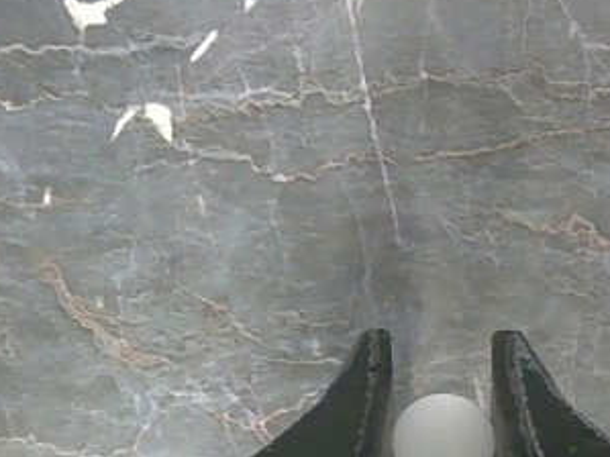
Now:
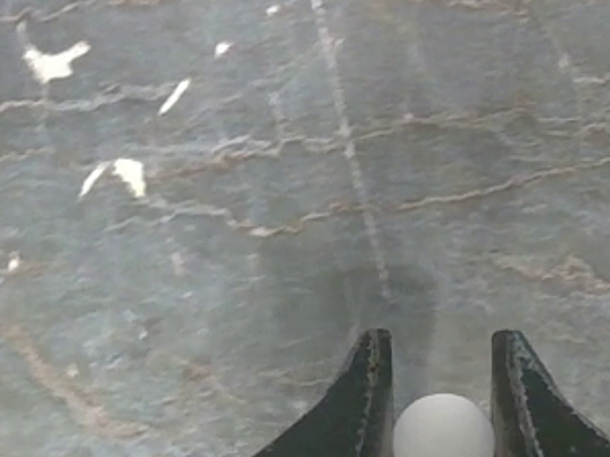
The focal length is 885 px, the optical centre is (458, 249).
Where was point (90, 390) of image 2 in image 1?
[116, 322]
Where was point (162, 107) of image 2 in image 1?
[191, 55]
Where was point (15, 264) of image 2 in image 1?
[48, 199]
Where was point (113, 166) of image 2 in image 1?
[143, 110]
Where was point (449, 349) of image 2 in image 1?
[457, 298]
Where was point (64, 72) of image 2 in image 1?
[99, 19]
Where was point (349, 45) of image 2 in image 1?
[369, 5]
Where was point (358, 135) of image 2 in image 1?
[375, 90]
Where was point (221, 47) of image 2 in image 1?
[248, 2]
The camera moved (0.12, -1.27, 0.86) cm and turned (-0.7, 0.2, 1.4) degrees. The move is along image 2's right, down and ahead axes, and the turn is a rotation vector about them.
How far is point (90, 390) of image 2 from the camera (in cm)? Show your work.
Same point in image 1: (116, 322)
Lens distortion: small
With the camera's turn undone = (116, 322) rotated by (0.7, -0.2, -1.4) degrees = (115, 320)
Parallax in y = 320 - 390 = -70 px
Pixels from centre = 320 - 249 = 71 px
Depth = (focal length * move down - pixels from centre * move ahead) / parallax = (885 * (-1.27) - 71 * 0.86) / (-70) = (-1123.95 - 61.06) / (-70) = -1185.01 / (-70) = 16.9 cm
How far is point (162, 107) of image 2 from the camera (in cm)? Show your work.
Same point in image 1: (191, 55)
Lens distortion: small
With the camera's turn undone = (191, 55) rotated by (0.7, -0.2, -1.4) degrees = (182, 50)
Parallax in y = 50 - 107 = -57 px
Pixels from centre = 50 - 249 = -199 px
Depth = (focal length * move down - pixels from centre * move ahead) / parallax = (885 * (-1.27) - (-199) * 0.86) / (-57) = (-1123.95 - (-171.14)) / (-57) = -952.81 / (-57) = 16.7 cm
